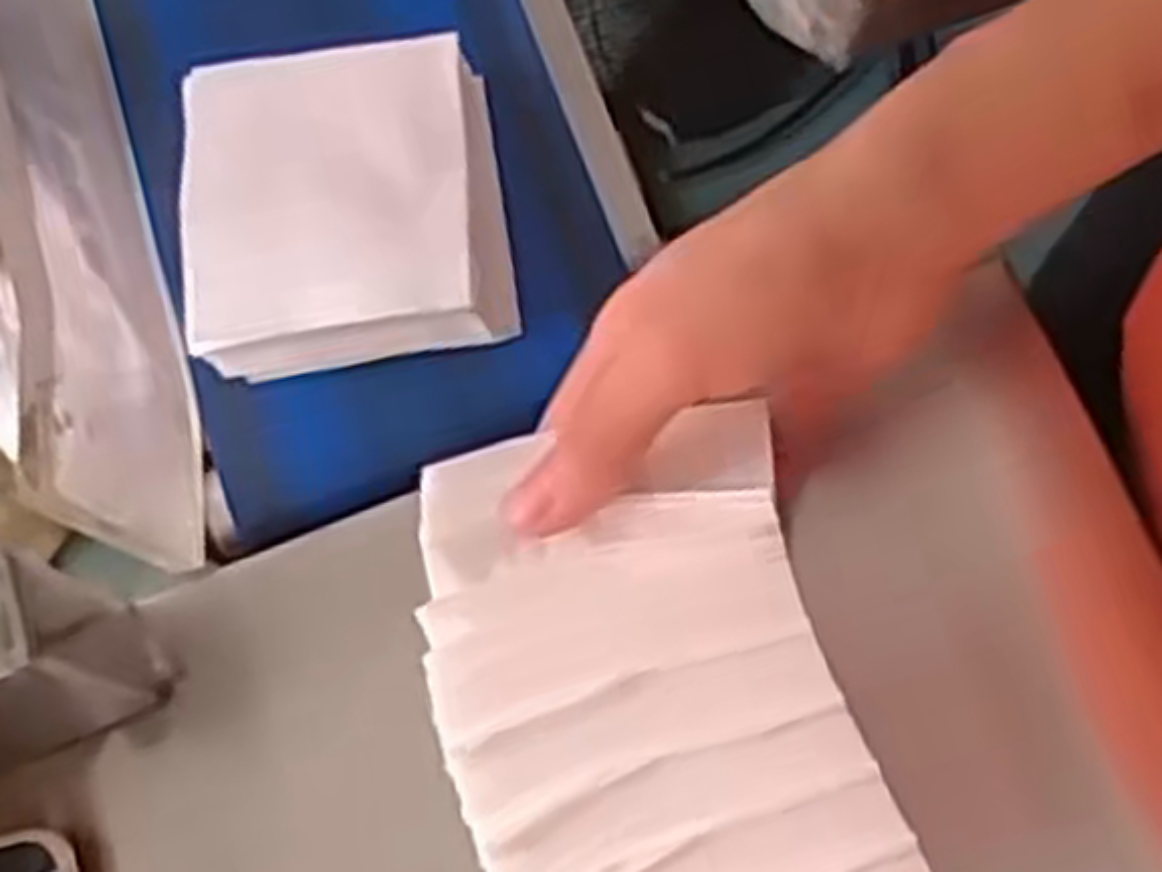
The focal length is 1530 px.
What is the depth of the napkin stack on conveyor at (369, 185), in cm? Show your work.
Opposite edges: (178, 232), (500, 183)
Physical span ≈ 10.5 cm
Span in pixels = √((500 − 178)² + (232 − 183)²) = 326 px
Depth = focal length × physical span ÷ span in pixels = 1530 × 10.5 ÷ 326 = 49.3 cm
